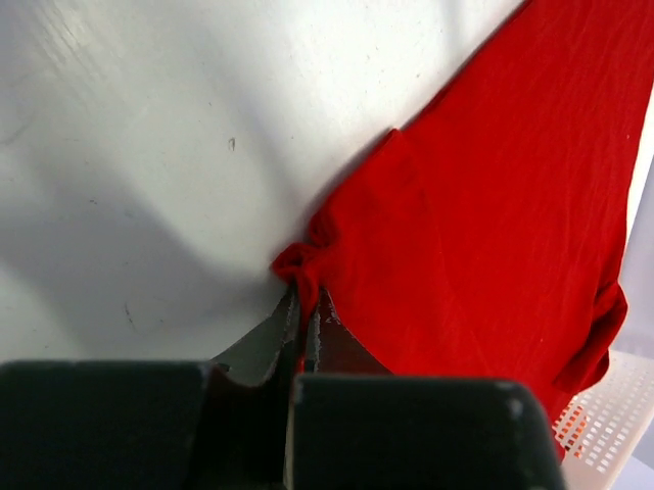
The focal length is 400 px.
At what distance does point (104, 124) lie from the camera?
0.302ft

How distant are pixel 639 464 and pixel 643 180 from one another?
0.743 m

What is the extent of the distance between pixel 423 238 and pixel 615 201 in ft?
0.940

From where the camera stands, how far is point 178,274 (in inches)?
4.68

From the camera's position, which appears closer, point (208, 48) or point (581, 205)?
point (208, 48)

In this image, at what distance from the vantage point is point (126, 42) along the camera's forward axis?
3.48 inches

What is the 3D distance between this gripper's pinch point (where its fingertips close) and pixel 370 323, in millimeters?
41

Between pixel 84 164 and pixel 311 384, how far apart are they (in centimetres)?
8.7

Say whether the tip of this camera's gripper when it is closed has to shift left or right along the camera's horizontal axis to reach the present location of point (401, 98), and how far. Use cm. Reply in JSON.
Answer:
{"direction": "right", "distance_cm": 3.4}

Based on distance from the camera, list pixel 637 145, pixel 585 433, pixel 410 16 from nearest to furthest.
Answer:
1. pixel 410 16
2. pixel 637 145
3. pixel 585 433

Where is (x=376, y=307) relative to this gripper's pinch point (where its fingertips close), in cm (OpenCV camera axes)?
(2.8, 0.9, 2.8)

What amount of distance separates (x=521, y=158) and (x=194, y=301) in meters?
0.193

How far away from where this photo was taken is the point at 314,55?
0.391ft

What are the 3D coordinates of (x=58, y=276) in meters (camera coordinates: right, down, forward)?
(-0.066, 0.007, 0.098)

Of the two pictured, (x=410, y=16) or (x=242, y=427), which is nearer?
(x=242, y=427)

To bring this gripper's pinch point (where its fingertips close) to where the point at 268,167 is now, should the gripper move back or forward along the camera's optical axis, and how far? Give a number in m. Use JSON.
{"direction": "back", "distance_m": 0.025}

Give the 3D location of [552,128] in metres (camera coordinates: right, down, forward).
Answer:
(0.135, -0.071, 0.236)

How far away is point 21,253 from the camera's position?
0.300 ft

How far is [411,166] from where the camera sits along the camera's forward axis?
16.2 cm

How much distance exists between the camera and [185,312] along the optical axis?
12.6 centimetres

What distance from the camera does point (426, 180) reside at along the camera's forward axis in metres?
0.175

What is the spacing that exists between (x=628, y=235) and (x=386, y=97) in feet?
1.647

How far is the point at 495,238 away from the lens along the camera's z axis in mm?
237

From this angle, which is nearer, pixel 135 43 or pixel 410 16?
pixel 135 43

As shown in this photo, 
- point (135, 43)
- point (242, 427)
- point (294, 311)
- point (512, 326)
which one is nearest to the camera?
point (242, 427)

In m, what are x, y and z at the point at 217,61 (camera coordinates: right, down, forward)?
(-0.028, -0.048, 0.102)

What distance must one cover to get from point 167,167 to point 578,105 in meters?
0.256
